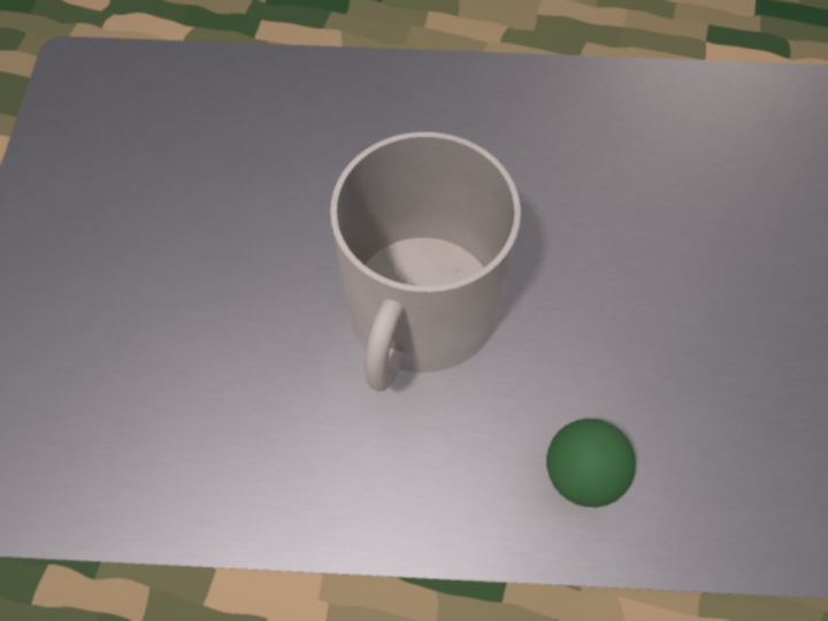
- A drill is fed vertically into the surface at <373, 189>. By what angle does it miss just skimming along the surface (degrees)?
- 0°
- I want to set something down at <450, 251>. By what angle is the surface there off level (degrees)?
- 1°
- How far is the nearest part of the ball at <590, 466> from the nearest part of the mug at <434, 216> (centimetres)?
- 5.9 cm
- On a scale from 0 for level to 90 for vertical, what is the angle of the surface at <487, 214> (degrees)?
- 90°
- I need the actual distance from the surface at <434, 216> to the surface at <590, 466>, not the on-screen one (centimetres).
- 15.2 cm
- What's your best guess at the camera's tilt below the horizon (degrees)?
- 64°
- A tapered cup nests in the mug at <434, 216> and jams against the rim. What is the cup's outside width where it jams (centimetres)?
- 7.6 cm
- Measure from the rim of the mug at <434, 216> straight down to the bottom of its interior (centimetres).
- 8.6 cm
